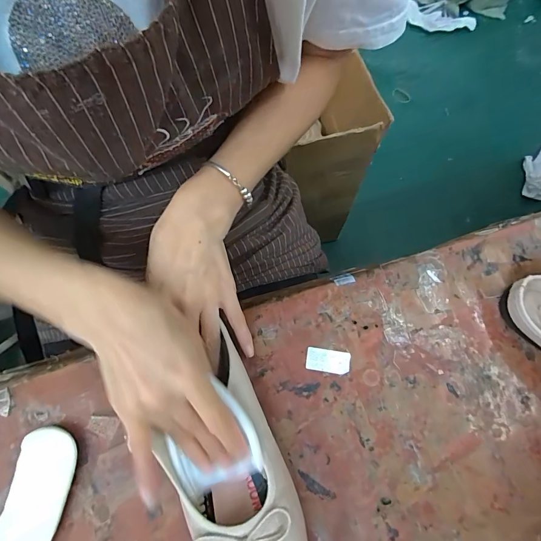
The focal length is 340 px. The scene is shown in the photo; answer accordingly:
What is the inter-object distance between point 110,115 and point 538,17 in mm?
2055

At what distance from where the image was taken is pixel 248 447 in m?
0.257

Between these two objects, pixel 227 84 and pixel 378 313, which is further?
pixel 378 313

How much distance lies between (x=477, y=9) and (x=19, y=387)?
2.033 metres

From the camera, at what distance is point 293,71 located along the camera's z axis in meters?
0.273

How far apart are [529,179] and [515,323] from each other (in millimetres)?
1135

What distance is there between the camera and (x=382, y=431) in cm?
30.1

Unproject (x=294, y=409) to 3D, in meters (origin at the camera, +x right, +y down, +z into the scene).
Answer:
(0.022, 0.126, 0.308)

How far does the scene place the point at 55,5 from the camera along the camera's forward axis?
0.163m

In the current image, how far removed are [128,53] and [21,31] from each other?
0.214ft

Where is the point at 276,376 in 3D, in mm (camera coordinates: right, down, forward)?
(5, 99, 318)

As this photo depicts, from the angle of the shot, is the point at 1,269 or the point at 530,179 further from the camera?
the point at 530,179

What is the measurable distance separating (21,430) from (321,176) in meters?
0.653

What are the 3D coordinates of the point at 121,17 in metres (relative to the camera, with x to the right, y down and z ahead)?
(-0.076, -0.129, 0.174)

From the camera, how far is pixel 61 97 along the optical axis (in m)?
0.154

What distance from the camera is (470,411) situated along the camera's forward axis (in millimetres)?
306

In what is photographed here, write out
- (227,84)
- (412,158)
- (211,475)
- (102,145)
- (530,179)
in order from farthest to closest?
(412,158) > (530,179) > (211,475) > (227,84) > (102,145)

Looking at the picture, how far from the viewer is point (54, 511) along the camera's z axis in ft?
0.900

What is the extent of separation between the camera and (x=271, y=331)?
13.01 inches

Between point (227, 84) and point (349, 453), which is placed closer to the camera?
point (227, 84)

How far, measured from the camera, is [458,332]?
0.331 metres

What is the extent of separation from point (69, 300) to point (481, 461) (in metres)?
0.357

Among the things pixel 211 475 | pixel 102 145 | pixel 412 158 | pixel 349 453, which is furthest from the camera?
pixel 412 158
